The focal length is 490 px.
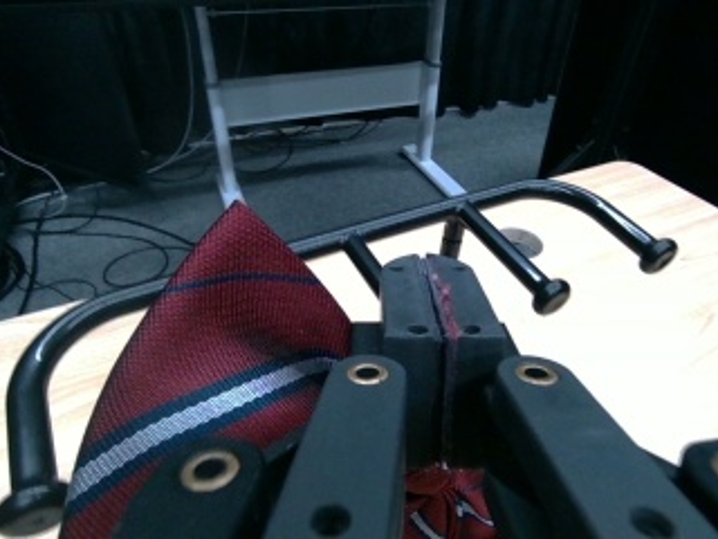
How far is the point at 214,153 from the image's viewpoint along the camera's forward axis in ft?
6.350

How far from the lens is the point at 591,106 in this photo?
1386 millimetres

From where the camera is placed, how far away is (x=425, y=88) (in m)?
1.685

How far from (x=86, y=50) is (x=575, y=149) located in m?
1.417

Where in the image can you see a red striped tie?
(214, 337)

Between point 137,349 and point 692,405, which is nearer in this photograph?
point 137,349

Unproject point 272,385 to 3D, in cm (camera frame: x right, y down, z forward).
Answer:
(-1.7, 2.2, 9.4)

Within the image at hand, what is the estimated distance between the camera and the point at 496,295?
412mm

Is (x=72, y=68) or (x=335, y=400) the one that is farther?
(x=72, y=68)

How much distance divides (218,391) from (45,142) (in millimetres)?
1846

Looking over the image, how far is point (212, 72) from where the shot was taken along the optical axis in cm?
139.6

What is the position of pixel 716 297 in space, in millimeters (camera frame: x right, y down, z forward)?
(313, 25, 412)

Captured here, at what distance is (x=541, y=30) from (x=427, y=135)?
2.907ft

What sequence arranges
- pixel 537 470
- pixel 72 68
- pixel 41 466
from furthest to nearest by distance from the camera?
pixel 72 68
pixel 41 466
pixel 537 470

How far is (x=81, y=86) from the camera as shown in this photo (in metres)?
1.390

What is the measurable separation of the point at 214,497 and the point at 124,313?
9.8 cm

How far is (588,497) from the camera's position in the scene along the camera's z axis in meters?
0.050

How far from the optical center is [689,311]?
399 millimetres
